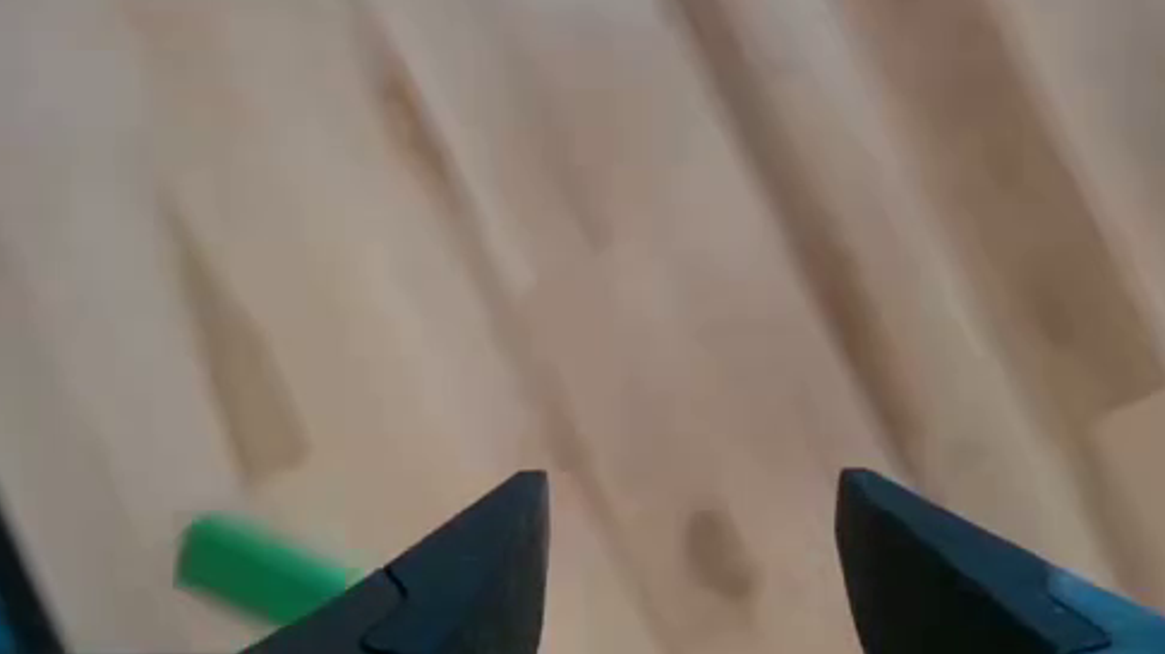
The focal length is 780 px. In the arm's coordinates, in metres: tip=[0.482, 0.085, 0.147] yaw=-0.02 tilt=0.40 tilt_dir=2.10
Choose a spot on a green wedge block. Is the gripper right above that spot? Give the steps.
Green wedge block: at (243, 566)
Spot straight below the gripper: (761, 416)
Error right in the picture ≈ -0.181 m
Error up in the picture ≈ -0.055 m
Picture right, in the arm's axes = (cos(yaw), sin(yaw)) = (cos(-0.02), sin(-0.02)) = (1.000, -0.020)
Picture up, in the arm's axes = (-sin(yaw), cos(yaw)) = (0.020, 1.000)
Move = error right × picture right + error up × picture up = -0.181 × (1.000, -0.020) + (-0.055) × (0.020, 1.000) = (-0.182, -0.051) m
Target = tip + move = (0.482, 0.085) + (-0.182, -0.051) = (0.300, 0.034) m
Distance to move = √((-0.182)² + (-0.051)²) = 0.189 m
Lined up (within 0.02 m)? 0.189 ≥ 0.02, so no
